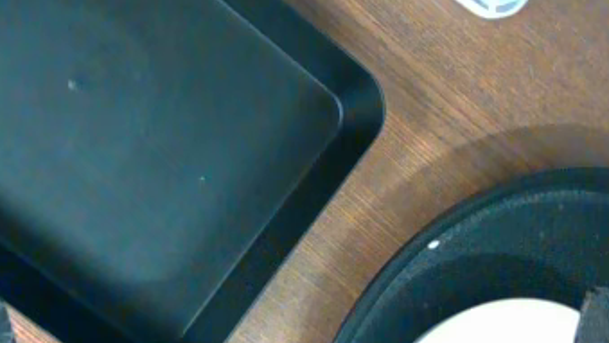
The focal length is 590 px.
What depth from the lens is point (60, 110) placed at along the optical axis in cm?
29.8

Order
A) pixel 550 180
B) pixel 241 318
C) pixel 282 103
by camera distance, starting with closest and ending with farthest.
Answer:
pixel 241 318
pixel 282 103
pixel 550 180

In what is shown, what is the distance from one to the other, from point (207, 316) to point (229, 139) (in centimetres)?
9.4

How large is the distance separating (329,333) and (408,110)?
0.441 ft

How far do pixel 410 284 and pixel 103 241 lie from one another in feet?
0.556

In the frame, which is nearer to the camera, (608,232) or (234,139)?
(234,139)

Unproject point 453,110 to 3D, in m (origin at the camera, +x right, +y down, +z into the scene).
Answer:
(0.090, -0.037, 0.351)

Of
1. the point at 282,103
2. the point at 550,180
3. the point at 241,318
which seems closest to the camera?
the point at 241,318

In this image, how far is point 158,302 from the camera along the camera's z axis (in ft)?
1.018

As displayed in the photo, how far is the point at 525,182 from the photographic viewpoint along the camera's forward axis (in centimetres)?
34.7

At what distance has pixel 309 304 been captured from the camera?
330 millimetres

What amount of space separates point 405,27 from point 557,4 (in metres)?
0.109

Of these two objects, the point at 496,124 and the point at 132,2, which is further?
the point at 496,124

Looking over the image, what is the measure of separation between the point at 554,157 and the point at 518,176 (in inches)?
1.15

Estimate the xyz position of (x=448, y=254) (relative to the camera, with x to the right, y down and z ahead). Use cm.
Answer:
(8.3, 4.7, 34.5)

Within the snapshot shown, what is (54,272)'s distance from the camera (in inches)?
11.74

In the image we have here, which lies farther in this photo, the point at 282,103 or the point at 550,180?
the point at 550,180

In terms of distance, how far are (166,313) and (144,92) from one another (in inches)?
4.58

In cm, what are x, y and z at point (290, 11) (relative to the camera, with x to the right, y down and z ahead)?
(-0.8, -8.5, 30.3)

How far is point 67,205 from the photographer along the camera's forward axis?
0.981 ft

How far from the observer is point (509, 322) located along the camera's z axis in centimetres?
34.8

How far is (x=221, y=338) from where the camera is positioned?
0.297m

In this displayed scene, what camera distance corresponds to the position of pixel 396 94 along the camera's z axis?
0.342 meters
